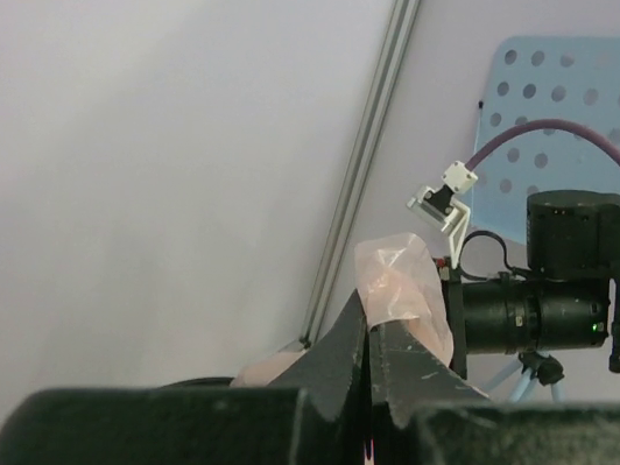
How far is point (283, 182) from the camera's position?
740mm

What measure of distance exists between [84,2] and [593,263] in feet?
1.442

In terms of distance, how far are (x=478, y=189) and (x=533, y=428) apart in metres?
0.707

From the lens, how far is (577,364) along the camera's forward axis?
0.714 metres

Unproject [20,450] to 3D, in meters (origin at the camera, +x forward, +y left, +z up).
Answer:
(0.034, 0.018, -0.014)

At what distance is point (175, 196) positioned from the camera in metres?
0.586

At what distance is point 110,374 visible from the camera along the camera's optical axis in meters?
0.631

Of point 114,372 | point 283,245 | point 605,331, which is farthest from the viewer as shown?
point 283,245

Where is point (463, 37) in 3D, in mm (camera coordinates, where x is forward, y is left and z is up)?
(707, -222, 281)

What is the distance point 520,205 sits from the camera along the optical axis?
0.641 metres

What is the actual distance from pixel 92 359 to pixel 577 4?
2.356 ft

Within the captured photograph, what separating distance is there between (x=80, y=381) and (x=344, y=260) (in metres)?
0.481

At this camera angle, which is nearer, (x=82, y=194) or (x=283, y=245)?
(x=82, y=194)

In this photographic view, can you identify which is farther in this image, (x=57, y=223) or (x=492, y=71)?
(x=492, y=71)

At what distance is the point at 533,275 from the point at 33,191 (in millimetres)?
417

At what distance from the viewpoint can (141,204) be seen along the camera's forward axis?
557 mm

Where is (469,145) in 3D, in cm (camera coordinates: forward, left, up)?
(72.8, -23.7, 13.0)

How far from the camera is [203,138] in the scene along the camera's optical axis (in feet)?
1.909

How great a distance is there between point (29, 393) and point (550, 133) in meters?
0.663

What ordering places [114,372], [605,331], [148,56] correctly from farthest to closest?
[114,372] > [148,56] > [605,331]

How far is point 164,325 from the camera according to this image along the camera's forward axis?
670 millimetres

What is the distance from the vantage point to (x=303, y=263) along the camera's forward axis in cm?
89.3

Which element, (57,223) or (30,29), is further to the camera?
(57,223)
